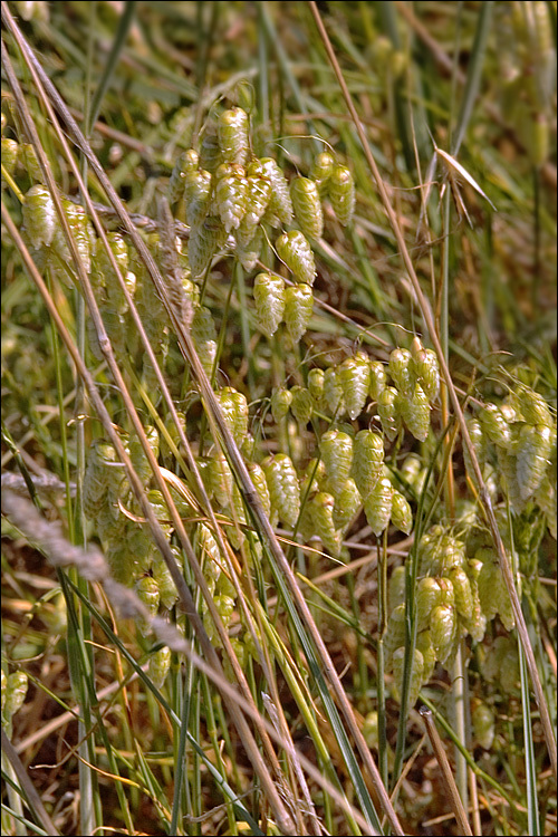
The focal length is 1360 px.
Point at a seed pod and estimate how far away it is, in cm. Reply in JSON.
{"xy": [532, 457], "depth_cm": 29.9}
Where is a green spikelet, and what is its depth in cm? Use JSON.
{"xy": [282, 487], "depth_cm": 30.2}
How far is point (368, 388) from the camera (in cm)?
29.7
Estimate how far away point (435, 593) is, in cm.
30.2
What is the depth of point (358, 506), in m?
0.305
